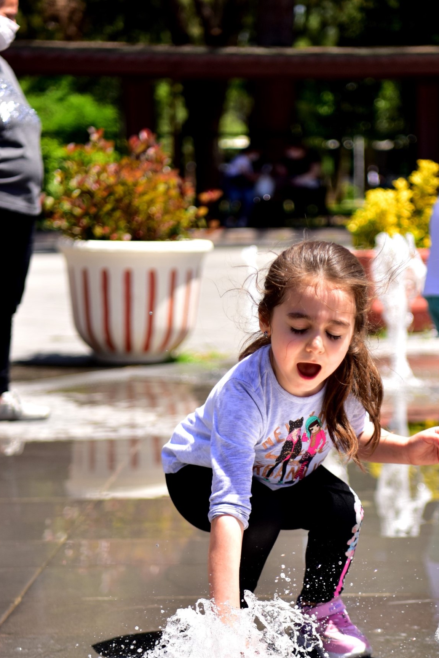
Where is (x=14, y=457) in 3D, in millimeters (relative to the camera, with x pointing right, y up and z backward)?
(-953, -598, -5976)

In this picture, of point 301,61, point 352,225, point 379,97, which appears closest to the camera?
point 352,225

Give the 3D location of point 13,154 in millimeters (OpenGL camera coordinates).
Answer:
(-982, 830, -6150)

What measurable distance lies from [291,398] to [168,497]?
2135 mm

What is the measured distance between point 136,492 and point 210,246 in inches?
152

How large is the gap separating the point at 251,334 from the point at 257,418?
0.30 meters

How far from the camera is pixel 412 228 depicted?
409 inches

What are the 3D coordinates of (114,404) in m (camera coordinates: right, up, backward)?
(-0.61, -0.44, -7.42)

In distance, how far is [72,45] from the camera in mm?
24081

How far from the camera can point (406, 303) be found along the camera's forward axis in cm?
871

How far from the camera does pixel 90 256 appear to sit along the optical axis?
879cm

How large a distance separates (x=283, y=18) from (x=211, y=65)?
3670 millimetres

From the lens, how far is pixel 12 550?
4.46 m

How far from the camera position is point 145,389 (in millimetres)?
7952

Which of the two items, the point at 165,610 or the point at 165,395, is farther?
the point at 165,395

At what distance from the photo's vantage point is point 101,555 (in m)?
4.36

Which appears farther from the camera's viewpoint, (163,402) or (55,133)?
(55,133)

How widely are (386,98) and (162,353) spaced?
34.9 meters

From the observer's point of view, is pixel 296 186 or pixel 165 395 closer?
pixel 165 395

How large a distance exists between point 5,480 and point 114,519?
2.77ft

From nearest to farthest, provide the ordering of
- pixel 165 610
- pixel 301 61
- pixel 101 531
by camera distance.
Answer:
pixel 165 610 → pixel 101 531 → pixel 301 61

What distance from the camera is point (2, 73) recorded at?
622 cm

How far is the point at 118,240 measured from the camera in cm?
887
